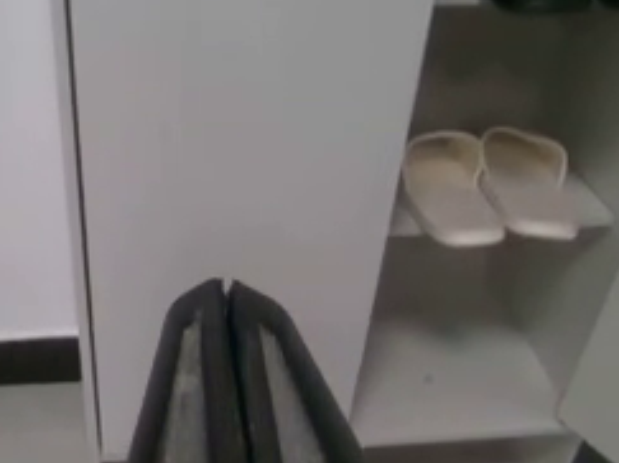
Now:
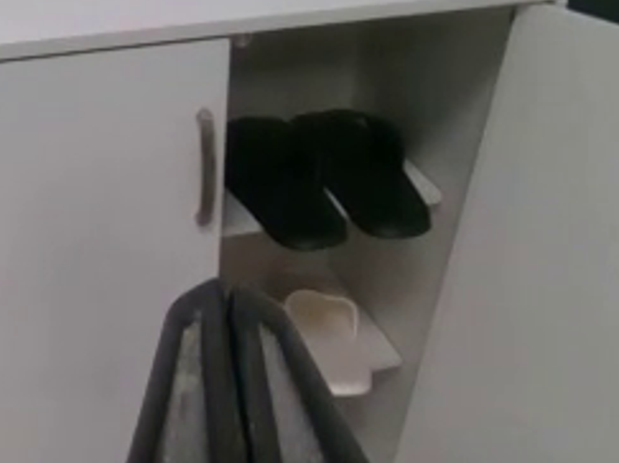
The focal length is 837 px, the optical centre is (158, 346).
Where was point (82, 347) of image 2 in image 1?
[264, 90]
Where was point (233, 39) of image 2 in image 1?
out of view
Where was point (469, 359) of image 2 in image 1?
out of view
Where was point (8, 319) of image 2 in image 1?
[188, 31]
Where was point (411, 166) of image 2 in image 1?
out of view
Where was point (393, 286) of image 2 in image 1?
out of view
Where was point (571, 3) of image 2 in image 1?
out of view
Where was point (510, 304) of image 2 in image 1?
out of view
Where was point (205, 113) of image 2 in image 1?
out of view
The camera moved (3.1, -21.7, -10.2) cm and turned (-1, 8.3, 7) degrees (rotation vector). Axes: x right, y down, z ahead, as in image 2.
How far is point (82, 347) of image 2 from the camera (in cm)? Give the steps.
In image 1: (264, 90)
Lens distortion: small
With the camera's turn undone = (264, 90) rotated by (1, -8.3, -7) degrees = (110, 72)
Parallax in y = 72 − 347 = -275 px
Pixels from centre = 72 − 346 = -274 px
Depth = (focal length × move down − pixels from centre × move ahead) / parallax = (837 × (-21.7) − (-274) × (-10.2)) / (-275) = (-18162.9 − 2794.8) / (-275) = -20957.7 / (-275) = 76.2 cm
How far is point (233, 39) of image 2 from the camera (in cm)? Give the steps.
In image 1: out of view, so can't triangulate
Depth by eye ≈ 61.2 cm
